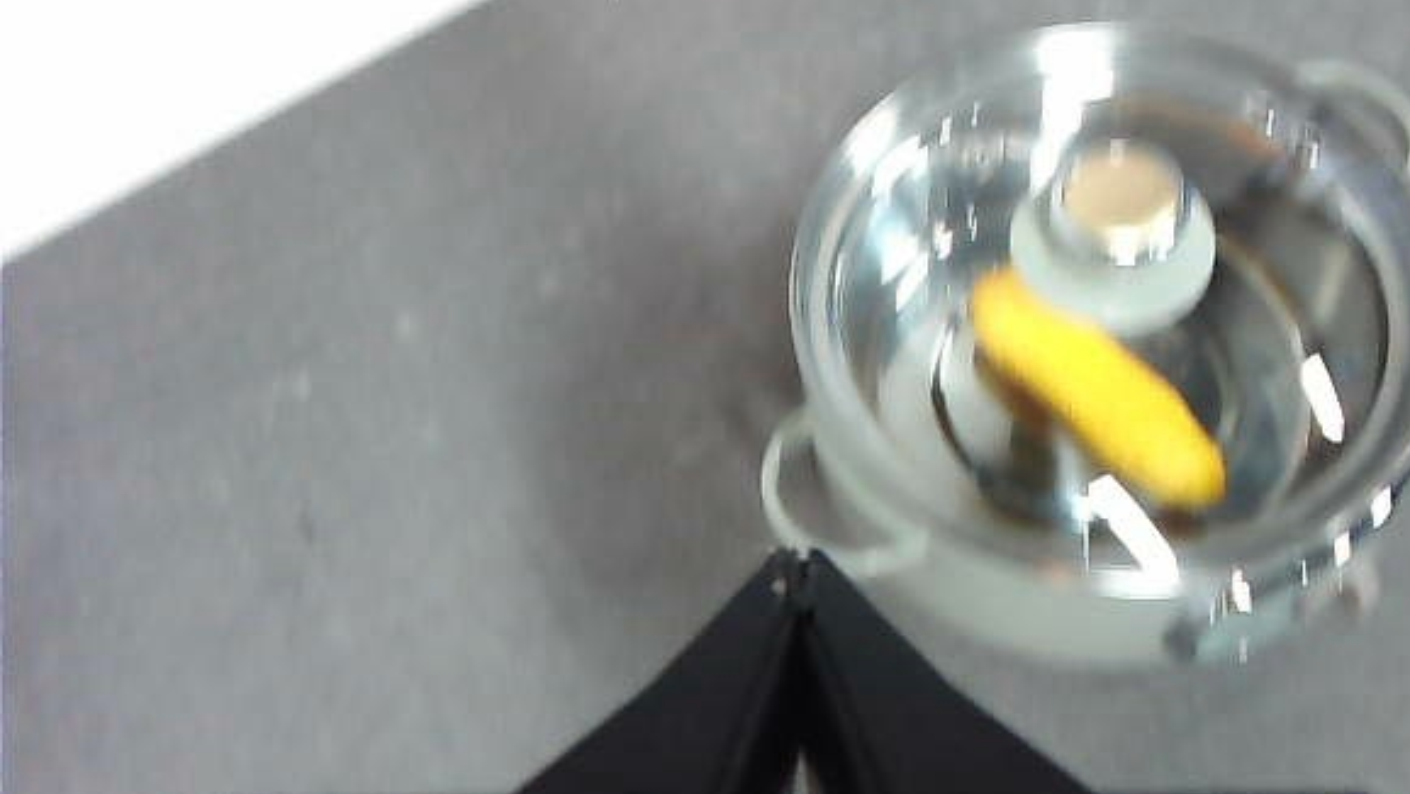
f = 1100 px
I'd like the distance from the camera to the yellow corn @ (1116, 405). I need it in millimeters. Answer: It's roughly 438 millimeters from the lens.
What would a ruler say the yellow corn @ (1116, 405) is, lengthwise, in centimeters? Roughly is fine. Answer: Best guess, 13 centimeters.
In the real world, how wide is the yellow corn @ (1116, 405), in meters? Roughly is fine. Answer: Close to 0.04 meters.
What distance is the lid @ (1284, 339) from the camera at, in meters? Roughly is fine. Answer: Somewhere near 0.49 meters.
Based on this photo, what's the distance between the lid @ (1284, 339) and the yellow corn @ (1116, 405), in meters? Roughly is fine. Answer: About 0.11 meters apart.
